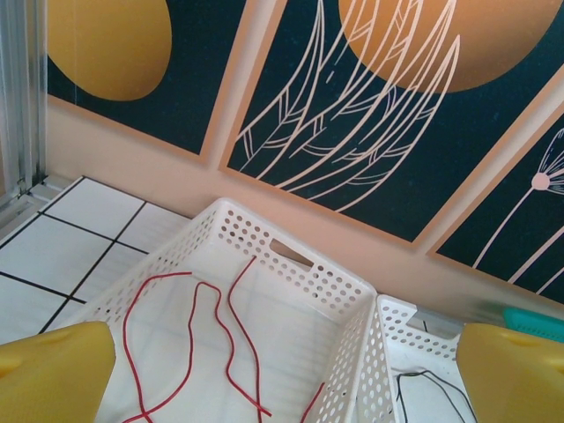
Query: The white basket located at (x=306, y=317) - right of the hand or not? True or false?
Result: true
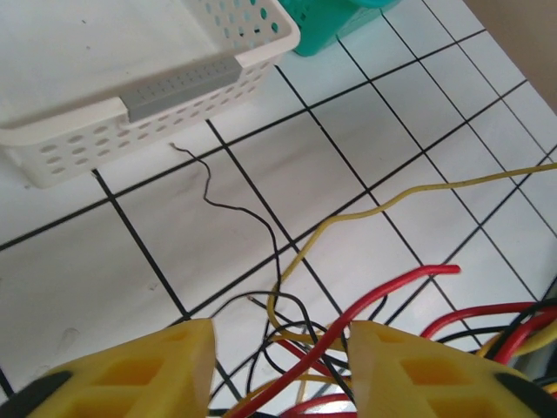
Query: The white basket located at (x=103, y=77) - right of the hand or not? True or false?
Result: false
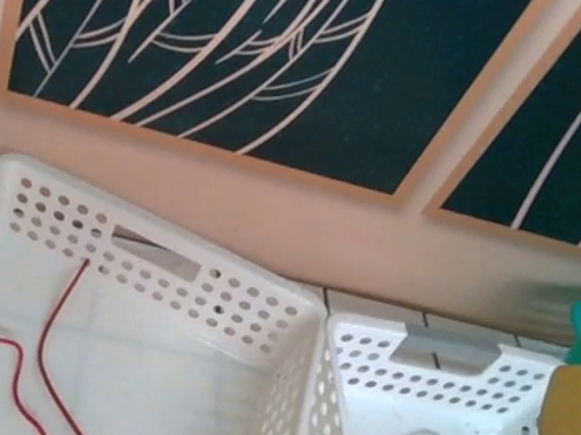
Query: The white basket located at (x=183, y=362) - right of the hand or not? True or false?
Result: false
